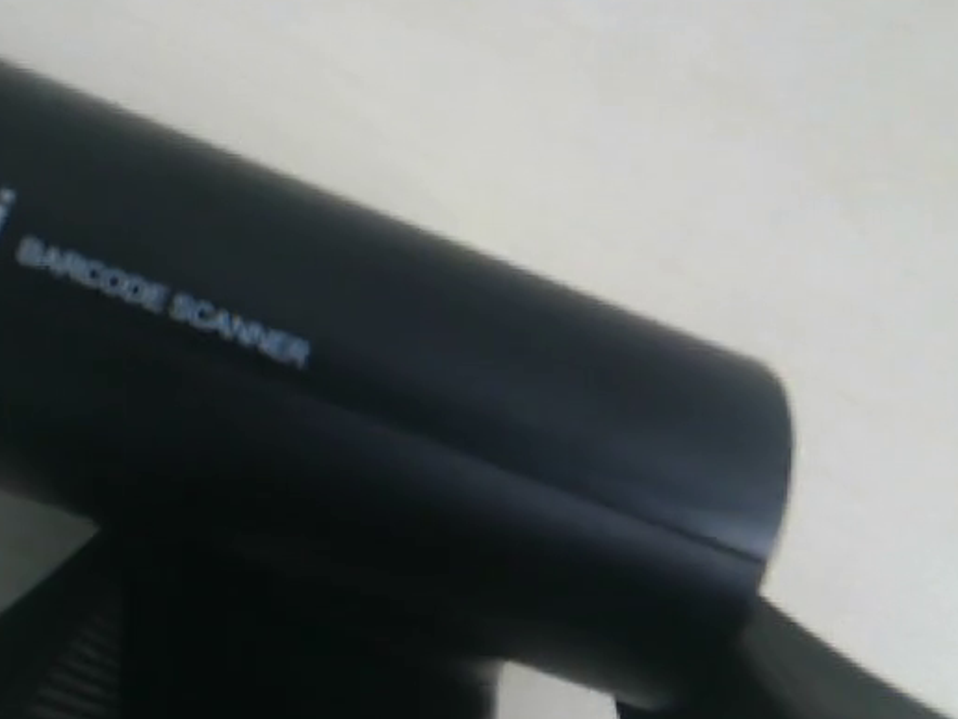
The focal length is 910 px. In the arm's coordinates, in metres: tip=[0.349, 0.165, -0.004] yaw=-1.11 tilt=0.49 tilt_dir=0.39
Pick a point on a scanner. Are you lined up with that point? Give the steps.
Scanner: at (262, 396)
Where the gripper would land: (383, 567)
Error right in the image ~ -0.013 m
Error up in the image ~ 0.020 m
Image right, in the arm's axes = (cos(yaw), sin(yaw)) = (cos(-1.11), sin(-1.11)) = (0.445, -0.896)
Image up, in the arm's axes = (-sin(yaw), cos(yaw)) = (0.896, 0.445)
Move = error right * image right + error up * image up = -0.013 * (0.445, -0.896) + 0.020 * (0.896, 0.445) = (0.012, 0.021) m
New position = tip + move = (0.349, 0.165) + (0.012, 0.021) = (0.361, 0.186) m
Length of the move = sqrt(0.012**2 + 0.021**2) = 0.024 m
Lined up (within 0.02 m)? 0.024 >= 0.02, so no
